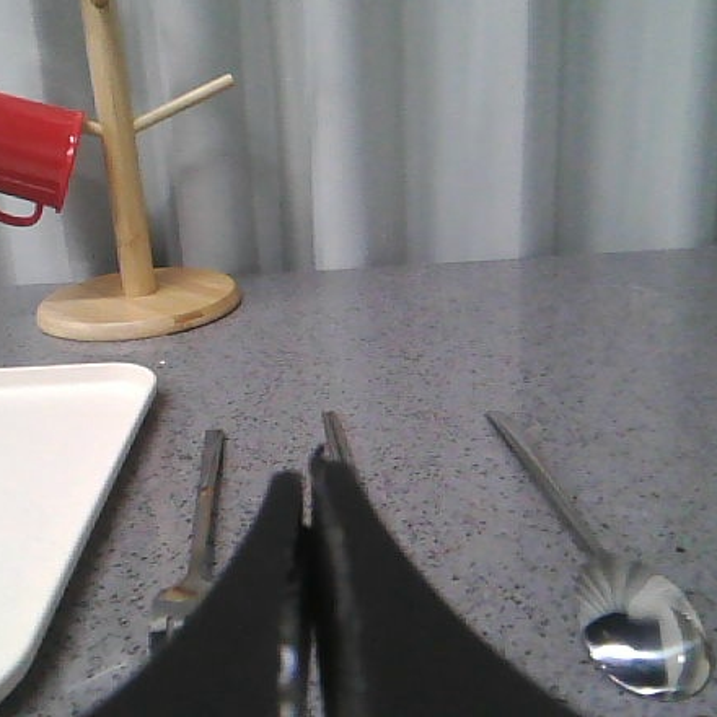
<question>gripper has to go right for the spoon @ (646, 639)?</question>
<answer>Yep.</answer>
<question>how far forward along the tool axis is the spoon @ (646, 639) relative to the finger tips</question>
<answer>93 millimeters.</answer>
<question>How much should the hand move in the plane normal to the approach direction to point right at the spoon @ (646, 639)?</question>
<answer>Right 100 millimeters; down 106 millimeters.</answer>
